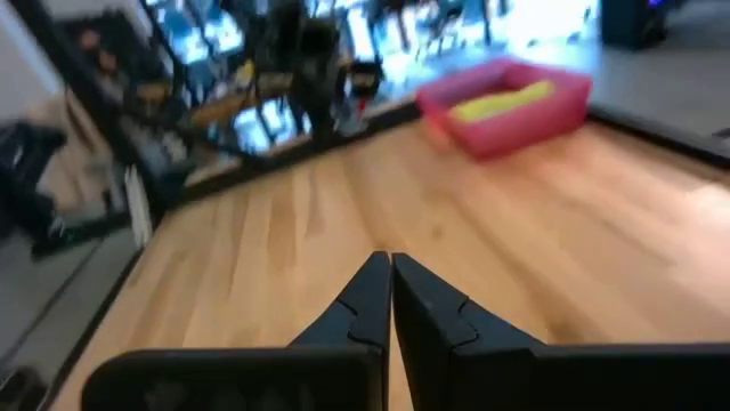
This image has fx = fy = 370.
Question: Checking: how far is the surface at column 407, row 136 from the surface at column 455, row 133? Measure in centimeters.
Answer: Around 16.4 centimeters, point to point.

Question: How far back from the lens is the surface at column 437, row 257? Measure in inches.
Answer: Roughly 15.5 inches from the viewpoint.

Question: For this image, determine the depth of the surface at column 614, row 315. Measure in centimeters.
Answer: 27.7 centimeters from the camera.

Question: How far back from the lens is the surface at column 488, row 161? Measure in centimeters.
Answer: Close to 53.0 centimeters.

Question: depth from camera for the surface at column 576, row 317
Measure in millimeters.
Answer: Depth: 285 millimeters.

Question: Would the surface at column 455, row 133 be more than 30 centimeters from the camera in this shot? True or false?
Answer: True.

